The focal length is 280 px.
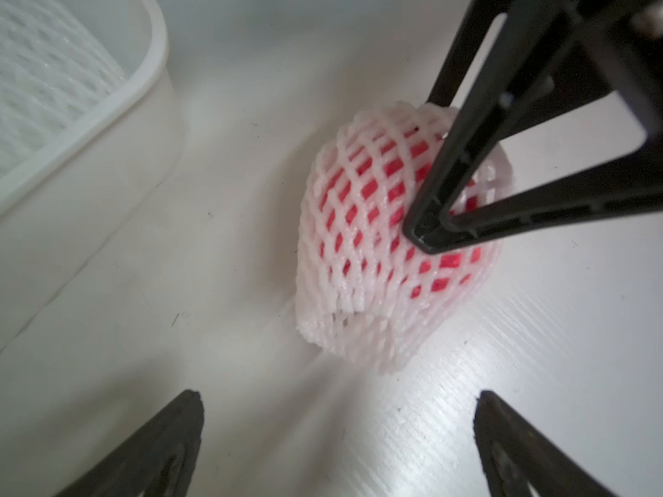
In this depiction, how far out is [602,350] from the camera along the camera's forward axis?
0.556ft

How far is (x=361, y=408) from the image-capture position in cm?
14.0

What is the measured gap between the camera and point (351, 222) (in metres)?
0.111

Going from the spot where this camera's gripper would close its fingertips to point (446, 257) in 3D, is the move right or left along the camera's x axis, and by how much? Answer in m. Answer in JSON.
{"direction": "right", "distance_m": 0.043}

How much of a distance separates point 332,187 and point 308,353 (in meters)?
0.081

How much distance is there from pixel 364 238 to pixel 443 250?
30 millimetres

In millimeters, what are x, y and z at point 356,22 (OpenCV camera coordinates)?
(22, -180, 236)

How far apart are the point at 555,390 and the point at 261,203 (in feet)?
0.653

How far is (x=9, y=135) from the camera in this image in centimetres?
10.0

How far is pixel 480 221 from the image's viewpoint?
92 mm

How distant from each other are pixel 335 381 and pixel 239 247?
3.30 inches

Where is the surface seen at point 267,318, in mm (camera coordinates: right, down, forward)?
(-33, 34, 146)

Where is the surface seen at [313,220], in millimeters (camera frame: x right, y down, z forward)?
(-7, -11, 118)

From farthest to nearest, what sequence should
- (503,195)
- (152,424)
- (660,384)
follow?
(660,384)
(503,195)
(152,424)

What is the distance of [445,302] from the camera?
0.114 metres

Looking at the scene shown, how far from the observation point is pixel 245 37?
0.685 ft

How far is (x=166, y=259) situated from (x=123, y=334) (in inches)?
1.49

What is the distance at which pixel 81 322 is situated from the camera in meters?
0.134

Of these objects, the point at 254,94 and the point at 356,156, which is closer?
the point at 356,156

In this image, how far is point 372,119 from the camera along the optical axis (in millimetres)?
124

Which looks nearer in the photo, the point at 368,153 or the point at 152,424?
the point at 152,424

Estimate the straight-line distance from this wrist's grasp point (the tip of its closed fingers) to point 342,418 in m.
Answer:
0.051

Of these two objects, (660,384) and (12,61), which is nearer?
(12,61)

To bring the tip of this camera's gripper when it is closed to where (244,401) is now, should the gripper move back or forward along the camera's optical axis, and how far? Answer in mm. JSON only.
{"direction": "forward", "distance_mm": 38}

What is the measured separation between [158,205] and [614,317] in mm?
291

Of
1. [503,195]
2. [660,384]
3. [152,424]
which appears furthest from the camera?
[660,384]

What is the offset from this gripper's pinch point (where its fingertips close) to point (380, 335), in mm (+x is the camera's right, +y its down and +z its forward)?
(18, -16, 20)
